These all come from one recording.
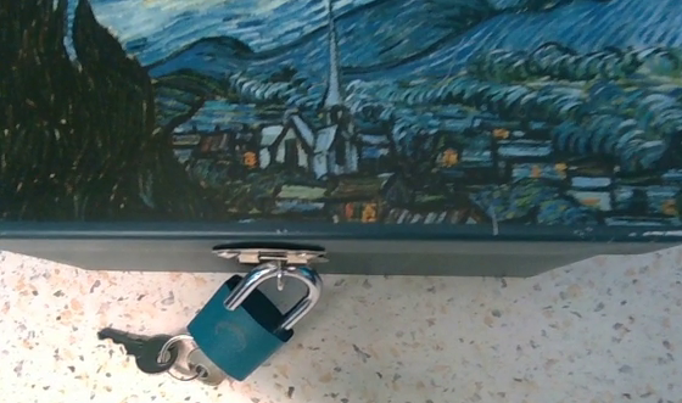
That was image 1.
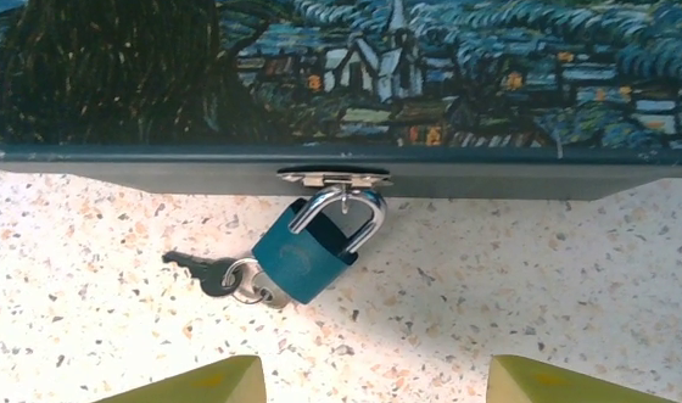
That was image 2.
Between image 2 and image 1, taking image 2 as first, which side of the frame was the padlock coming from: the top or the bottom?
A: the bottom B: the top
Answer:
B
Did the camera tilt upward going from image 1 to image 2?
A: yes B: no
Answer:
B
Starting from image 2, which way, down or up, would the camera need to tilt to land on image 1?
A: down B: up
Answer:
B
